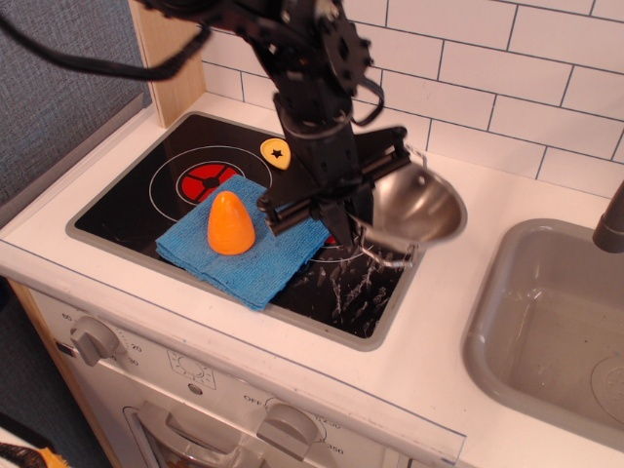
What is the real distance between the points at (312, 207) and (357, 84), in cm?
8.7
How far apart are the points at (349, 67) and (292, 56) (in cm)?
3.0
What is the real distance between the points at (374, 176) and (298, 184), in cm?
5.4
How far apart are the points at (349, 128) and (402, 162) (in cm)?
6.5
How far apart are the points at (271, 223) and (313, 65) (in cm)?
10.9
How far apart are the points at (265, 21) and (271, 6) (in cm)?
1.0
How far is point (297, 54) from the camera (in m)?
0.31
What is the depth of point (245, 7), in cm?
23.0
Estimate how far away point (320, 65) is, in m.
0.30
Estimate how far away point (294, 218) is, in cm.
37.1
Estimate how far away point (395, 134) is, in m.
0.37
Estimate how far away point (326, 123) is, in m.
0.32
